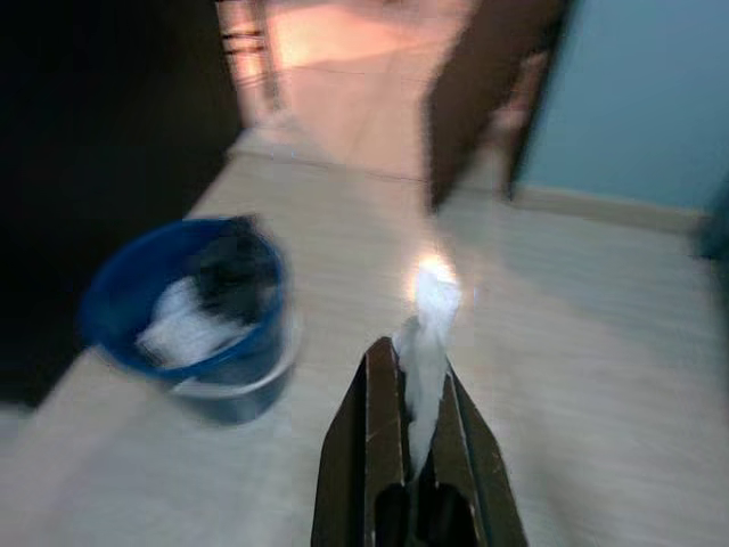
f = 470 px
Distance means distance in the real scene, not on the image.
Next, the distance between the point at (x=478, y=270) and the point at (x=491, y=331). Reply in plain English. Just about 148 mm.
Estimate the distance that separates the point at (x=474, y=100) and the point at (x=629, y=125). Reply in plain English. They're about 309 mm apart.
Is the point at (x=629, y=125) less than 370 mm away from where the picture was taken? No.
How far away does the point at (x=632, y=209) sit from the point where this was shot? Reply in plain English. Its depth is about 1054 mm.
What's the range from the camera to the point at (x=478, y=270)? Reply in plain English. Approximately 1003 mm.
Say the depth of the point at (x=575, y=359). Reply in plain English. I'd say 885 mm.
Camera distance of the point at (x=474, y=100)? Reply in plain English. Depth: 968 mm.
